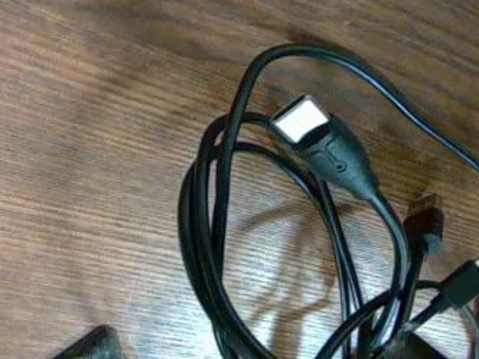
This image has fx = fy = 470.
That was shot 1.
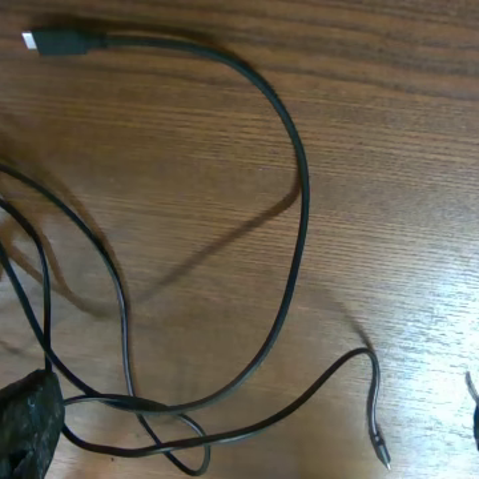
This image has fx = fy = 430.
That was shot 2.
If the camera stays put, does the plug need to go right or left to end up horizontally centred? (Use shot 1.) left
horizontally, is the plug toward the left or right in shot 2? left
